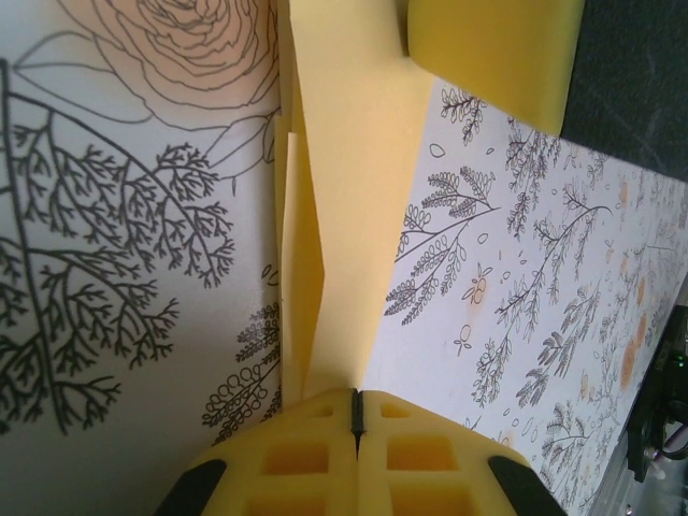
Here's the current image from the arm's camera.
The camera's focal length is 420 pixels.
In this image, the depth of the surface at 529,195 is roughly 156mm.
Straight-line distance, the surface at 260,166 to the surface at 306,389: 46mm.
In this photo, of the surface at 570,448 and the surface at 459,185, the more distant one is the surface at 570,448.
